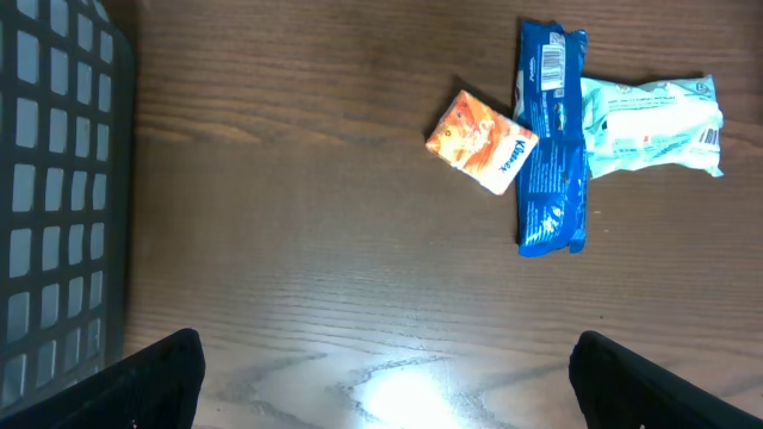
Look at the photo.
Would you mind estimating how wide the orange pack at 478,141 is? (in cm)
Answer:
My estimate is 5.0 cm.
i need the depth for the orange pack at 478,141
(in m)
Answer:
About 0.298 m.
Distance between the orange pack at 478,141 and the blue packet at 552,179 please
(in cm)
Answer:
That's roughly 6.4 cm.
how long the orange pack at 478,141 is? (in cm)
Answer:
I make the orange pack at 478,141 about 7.2 cm.
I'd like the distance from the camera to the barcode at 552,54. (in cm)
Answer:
The camera is 29.6 cm from the barcode at 552,54.
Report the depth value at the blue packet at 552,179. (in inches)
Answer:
It's 11.7 in away.
